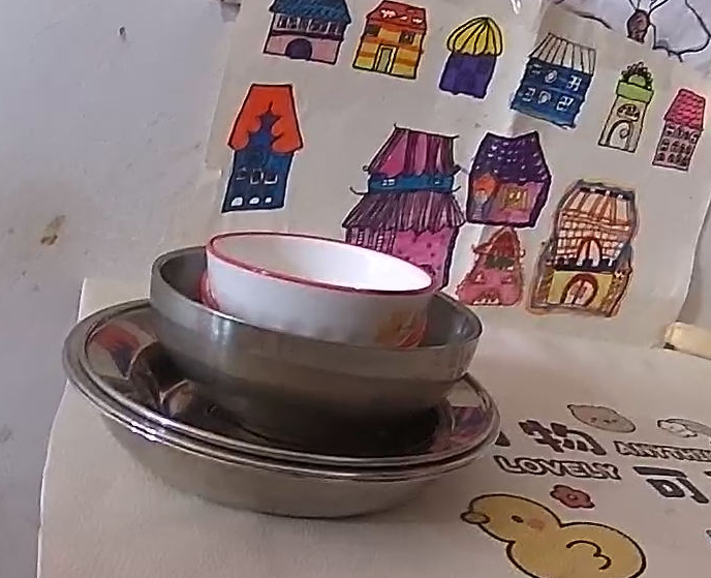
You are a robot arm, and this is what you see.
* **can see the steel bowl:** yes
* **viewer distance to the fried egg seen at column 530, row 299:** not visible
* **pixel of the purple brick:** no purple brick in this image
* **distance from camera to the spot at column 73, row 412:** 11.2 in
